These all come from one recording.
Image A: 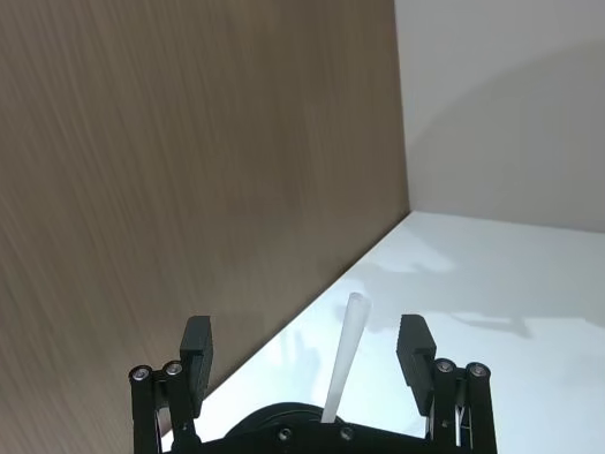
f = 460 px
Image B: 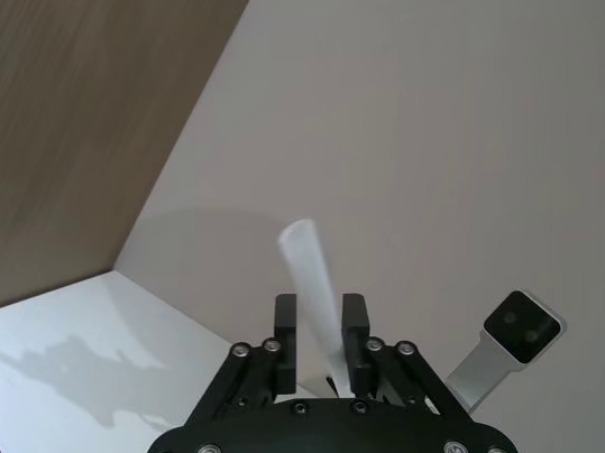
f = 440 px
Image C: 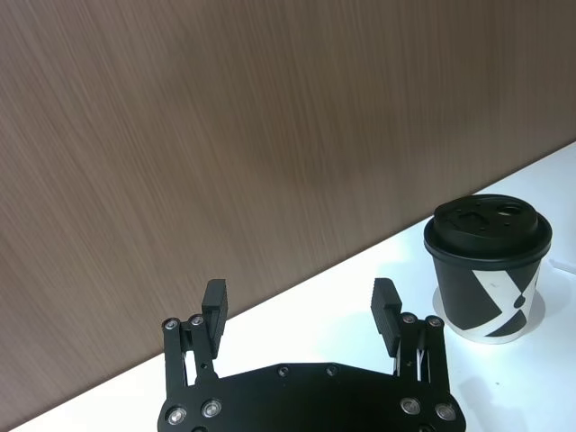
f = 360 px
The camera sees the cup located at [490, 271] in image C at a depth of 24.9 centimeters.
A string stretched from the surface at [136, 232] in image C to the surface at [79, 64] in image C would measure 15.5 centimeters.
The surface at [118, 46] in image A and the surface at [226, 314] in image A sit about 26.2 centimeters from each other.
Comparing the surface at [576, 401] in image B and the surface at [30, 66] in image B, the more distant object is the surface at [576, 401] in image B.
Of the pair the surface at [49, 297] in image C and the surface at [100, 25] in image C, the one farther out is the surface at [49, 297] in image C.
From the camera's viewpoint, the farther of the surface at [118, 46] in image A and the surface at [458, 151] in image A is the surface at [458, 151] in image A.
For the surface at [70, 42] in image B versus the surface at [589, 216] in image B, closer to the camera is the surface at [70, 42] in image B.
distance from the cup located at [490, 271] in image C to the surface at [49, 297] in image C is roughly 38.2 centimeters
